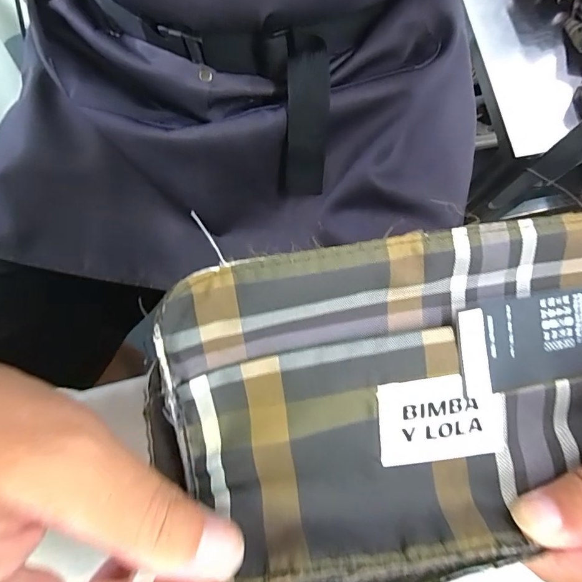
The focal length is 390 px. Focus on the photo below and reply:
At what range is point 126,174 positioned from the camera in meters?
0.38

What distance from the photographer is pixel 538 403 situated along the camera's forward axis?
15.1 centimetres

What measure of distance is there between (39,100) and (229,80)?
191mm

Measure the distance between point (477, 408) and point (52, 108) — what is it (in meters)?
0.42

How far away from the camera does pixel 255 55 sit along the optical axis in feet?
1.00

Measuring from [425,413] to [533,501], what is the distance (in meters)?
0.05

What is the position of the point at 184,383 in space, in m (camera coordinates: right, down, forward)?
(-0.036, 0.032, 0.143)

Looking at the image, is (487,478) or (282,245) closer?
(487,478)

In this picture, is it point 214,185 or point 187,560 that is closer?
point 187,560

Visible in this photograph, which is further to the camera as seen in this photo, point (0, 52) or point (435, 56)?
point (0, 52)

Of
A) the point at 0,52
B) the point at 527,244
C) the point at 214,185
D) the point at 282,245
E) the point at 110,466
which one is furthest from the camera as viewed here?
the point at 0,52

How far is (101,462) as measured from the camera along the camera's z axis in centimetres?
11.8

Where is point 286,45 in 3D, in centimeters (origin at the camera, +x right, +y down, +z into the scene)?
(-0.2, -19.3, 29.8)

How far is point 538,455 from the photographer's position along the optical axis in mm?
152

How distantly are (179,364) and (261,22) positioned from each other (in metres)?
0.26

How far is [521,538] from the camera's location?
5.47 inches

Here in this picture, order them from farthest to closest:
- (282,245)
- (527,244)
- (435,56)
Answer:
(282,245) → (435,56) → (527,244)

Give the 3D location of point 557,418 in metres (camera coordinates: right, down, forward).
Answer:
(0.110, 0.052, 0.153)

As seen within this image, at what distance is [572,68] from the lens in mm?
514

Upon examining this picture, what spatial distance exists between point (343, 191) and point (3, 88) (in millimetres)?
700

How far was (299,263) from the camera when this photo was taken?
0.13 meters

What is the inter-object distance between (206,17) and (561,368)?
0.990 ft

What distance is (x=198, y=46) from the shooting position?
29.7 centimetres
